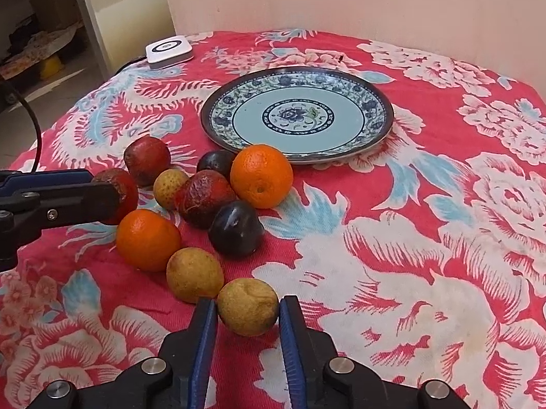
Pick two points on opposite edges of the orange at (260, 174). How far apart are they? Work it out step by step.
Actual size: about 3.4 cm
Endpoints: (234, 158), (288, 192)
Size in the image = sqrt((288 - 234)^2 + (192 - 158)^2) = 64 px
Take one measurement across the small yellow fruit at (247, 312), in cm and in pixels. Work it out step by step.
Actual size: about 2.2 cm
Endpoints: (247, 278), (247, 336)
Size in the image = 336 - 278 = 58 px
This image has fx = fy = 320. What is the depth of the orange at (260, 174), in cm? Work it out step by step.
Distance from the camera = focal length * actual size / size in the image = 320 * 3.4 / 64 = 17.0 cm
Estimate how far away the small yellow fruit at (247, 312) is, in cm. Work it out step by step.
Distance from the camera = focal length * actual size / size in the image = 320 * 2.2 / 58 = 12.1 cm
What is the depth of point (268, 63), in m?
0.324
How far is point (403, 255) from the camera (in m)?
0.149
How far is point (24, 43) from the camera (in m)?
2.205
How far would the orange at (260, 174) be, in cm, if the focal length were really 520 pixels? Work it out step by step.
Distance from the camera = focal length * actual size / size in the image = 520 * 3.4 / 64 = 27.6 cm
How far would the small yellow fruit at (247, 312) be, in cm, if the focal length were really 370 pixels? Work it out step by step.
Distance from the camera = focal length * actual size / size in the image = 370 * 2.2 / 58 = 14.0 cm
